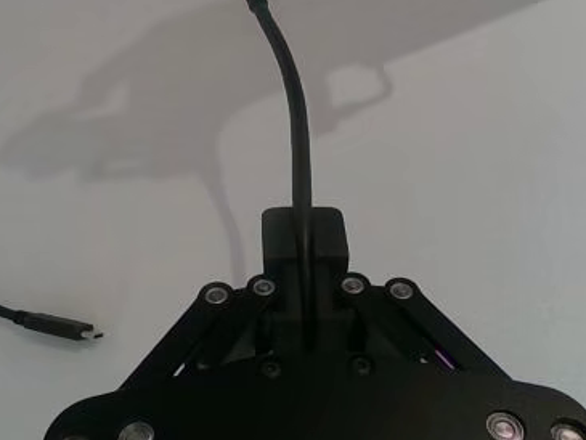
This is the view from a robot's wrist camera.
the point at (427, 402) distance from lens:
4.3 inches
the point at (31, 334) distance from lens:
11.0 inches
the point at (10, 302) distance from lens:
11.2 inches
the point at (538, 252) distance from lens:
9.8 inches
the point at (31, 244) distance from lens:
11.6 inches
